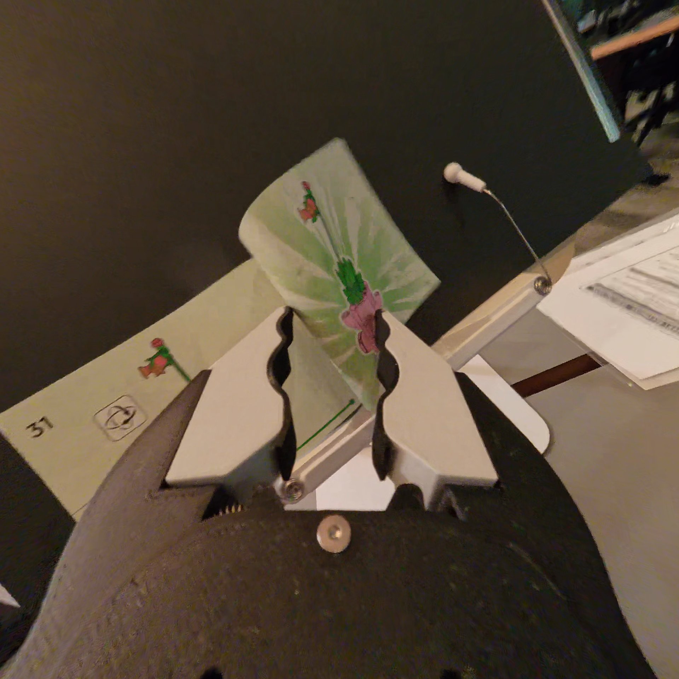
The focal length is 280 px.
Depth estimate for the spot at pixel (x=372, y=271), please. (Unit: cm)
It's roughly 16.0 cm from the lens.

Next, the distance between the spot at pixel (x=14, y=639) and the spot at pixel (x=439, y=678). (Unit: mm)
561 mm

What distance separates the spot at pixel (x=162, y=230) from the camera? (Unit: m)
That's 0.148 m.

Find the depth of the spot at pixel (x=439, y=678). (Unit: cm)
The depth is 3.7 cm.

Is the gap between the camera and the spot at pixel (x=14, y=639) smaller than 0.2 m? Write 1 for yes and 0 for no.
0

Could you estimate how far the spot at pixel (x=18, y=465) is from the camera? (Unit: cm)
Looks like 13.7 cm.

